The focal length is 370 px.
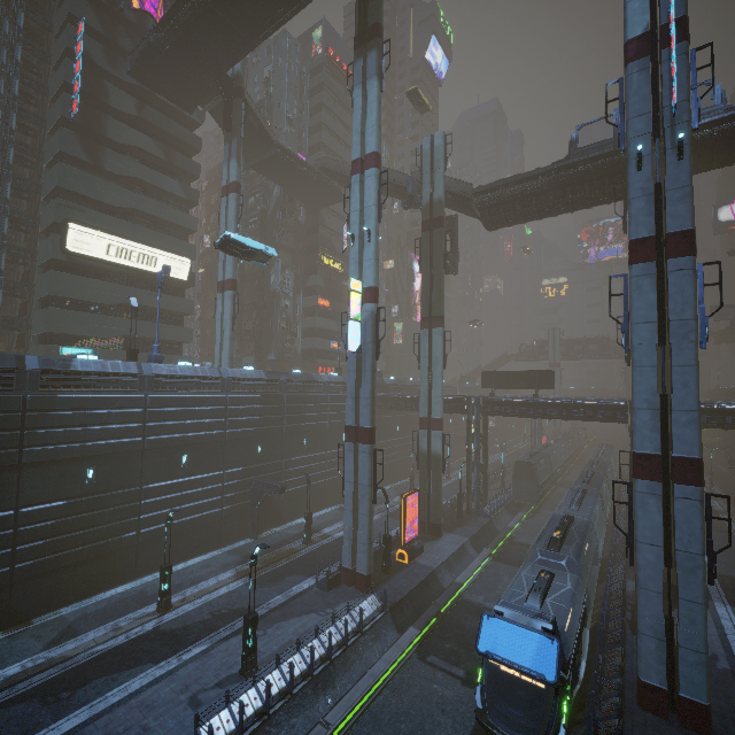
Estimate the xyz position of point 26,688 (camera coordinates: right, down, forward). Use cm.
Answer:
(-1406, 1325, 1517)

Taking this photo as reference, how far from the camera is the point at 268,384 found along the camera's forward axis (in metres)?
33.4

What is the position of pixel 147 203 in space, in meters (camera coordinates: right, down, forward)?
(-21.28, -15.84, 35.56)

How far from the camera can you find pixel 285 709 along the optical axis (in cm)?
1466

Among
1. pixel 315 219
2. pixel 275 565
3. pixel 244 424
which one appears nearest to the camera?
pixel 275 565

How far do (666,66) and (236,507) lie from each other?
36206mm

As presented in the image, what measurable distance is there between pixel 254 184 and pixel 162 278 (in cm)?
3172

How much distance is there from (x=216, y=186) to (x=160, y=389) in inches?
1753

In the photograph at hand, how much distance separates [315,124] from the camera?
54.0 metres

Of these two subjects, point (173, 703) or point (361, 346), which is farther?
point (361, 346)

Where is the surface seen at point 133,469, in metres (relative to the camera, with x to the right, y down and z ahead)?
(-15.15, 6.59, 23.83)

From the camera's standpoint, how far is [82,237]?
30.7m

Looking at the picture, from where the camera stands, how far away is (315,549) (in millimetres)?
28750

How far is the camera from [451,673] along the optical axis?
17844 mm

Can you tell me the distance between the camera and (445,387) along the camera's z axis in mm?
64438

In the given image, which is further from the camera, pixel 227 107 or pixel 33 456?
pixel 227 107

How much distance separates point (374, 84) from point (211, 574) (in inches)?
1358

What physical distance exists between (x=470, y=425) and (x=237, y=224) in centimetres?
2959

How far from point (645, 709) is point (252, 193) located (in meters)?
57.8

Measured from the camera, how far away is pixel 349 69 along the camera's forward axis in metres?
58.9

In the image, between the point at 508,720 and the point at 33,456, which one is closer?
the point at 508,720

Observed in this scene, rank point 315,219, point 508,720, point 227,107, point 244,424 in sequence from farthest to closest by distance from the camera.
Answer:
point 315,219 → point 227,107 → point 244,424 → point 508,720

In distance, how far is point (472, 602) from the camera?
78.4 feet
